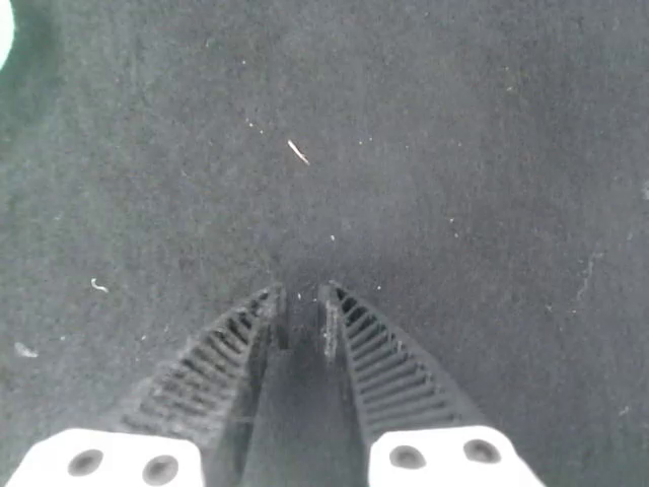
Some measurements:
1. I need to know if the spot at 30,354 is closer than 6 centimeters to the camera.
no
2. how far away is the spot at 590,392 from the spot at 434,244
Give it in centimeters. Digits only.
6.7
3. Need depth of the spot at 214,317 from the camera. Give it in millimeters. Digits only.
139
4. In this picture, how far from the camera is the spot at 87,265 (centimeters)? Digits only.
13.7
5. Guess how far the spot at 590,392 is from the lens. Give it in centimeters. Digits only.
14.4
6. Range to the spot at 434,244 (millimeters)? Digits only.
145
